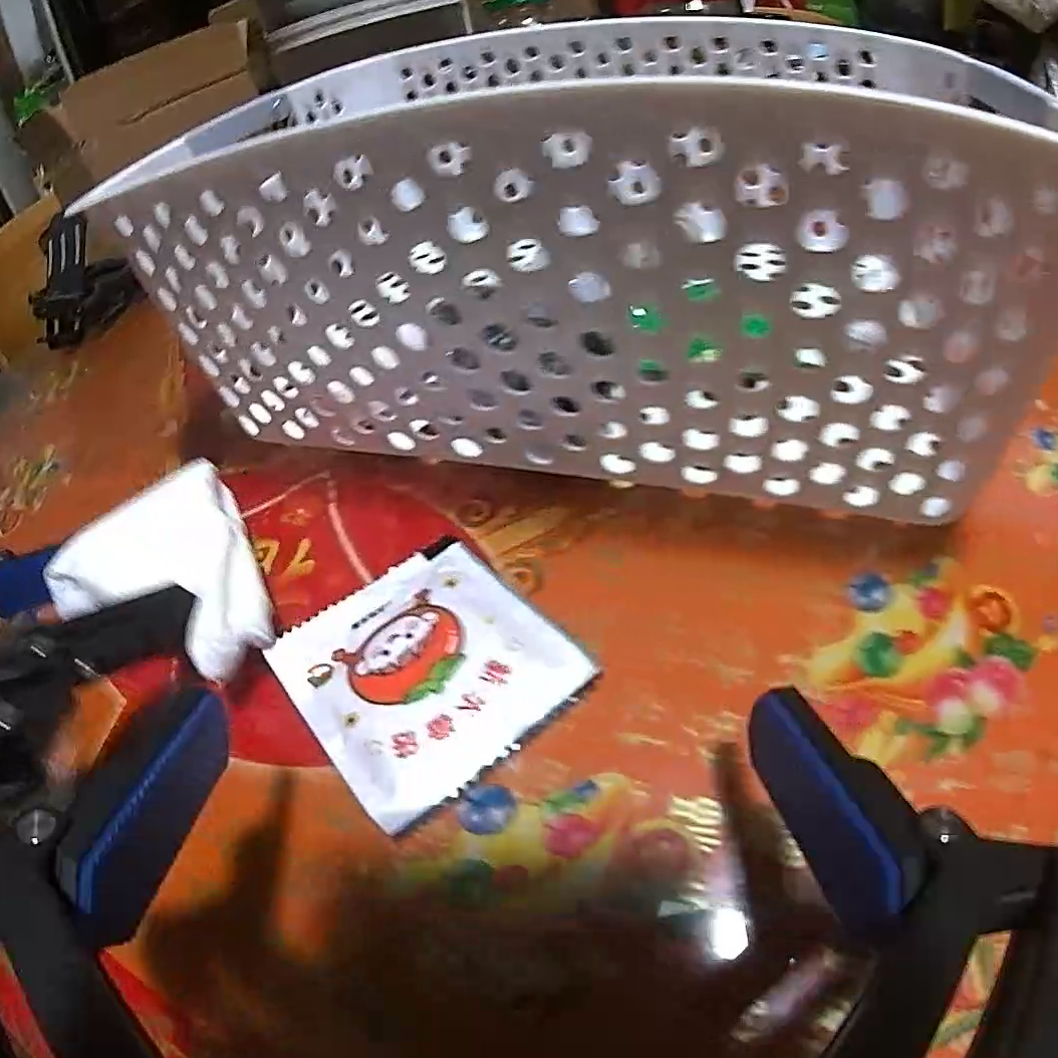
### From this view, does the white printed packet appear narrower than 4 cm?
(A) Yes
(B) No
B

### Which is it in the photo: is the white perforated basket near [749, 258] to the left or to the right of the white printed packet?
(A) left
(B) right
B

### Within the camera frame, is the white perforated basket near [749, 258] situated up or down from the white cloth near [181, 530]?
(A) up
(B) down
A

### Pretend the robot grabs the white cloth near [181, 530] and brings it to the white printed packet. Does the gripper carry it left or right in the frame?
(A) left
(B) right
B

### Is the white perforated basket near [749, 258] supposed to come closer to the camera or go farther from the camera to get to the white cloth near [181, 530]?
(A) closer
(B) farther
B

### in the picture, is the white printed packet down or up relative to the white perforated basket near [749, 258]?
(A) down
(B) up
A

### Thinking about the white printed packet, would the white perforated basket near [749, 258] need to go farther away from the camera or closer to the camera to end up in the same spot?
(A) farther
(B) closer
A

